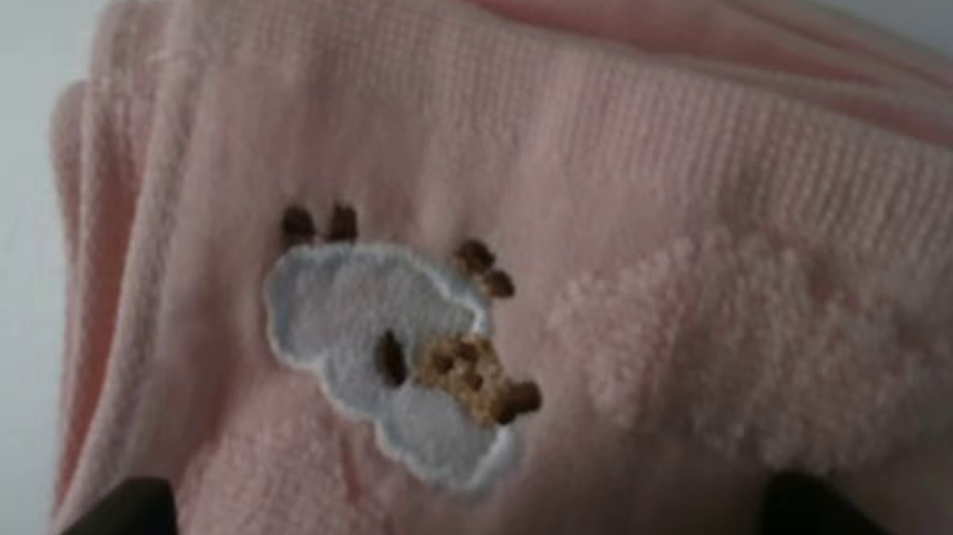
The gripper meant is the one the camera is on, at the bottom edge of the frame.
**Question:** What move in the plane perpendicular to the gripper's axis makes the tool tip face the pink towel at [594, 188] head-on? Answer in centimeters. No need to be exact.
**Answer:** right by 2 centimeters and up by 4 centimeters

